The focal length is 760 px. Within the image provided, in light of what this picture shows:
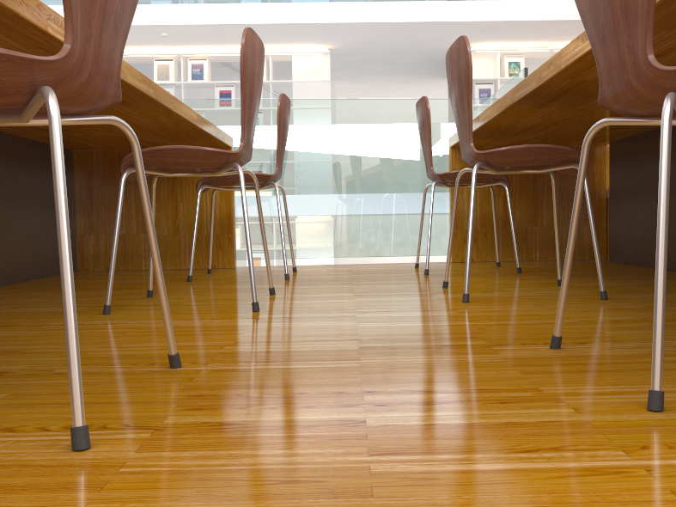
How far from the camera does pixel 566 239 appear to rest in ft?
12.1

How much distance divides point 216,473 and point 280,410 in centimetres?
22

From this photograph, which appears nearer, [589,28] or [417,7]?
[589,28]

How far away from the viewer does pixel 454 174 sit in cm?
294

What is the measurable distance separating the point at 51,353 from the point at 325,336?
48 cm

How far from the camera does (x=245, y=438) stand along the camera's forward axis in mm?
770

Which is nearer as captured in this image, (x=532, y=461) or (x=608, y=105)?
(x=532, y=461)

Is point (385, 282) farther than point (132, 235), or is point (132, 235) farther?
point (132, 235)

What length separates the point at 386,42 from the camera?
9.18 m

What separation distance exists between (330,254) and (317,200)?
27cm

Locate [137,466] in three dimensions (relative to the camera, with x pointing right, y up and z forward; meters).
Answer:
(-0.18, -0.19, 0.69)

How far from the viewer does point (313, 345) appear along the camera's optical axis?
1.34 metres

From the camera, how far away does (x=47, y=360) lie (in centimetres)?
124

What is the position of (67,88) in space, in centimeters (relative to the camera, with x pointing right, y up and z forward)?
(-31, 19, 88)

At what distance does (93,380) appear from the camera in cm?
108

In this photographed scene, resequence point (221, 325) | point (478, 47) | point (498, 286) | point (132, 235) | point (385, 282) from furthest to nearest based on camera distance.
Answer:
point (478, 47), point (132, 235), point (385, 282), point (498, 286), point (221, 325)

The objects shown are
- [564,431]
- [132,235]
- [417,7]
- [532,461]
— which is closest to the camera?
[532,461]

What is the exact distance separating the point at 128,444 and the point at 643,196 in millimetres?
2813

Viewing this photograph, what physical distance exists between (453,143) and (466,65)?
1.59 metres

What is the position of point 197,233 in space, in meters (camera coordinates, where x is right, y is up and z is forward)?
(-0.65, 0.09, 3.54)

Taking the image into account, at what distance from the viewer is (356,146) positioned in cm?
369

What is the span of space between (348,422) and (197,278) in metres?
2.21

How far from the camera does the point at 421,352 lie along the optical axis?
124 cm
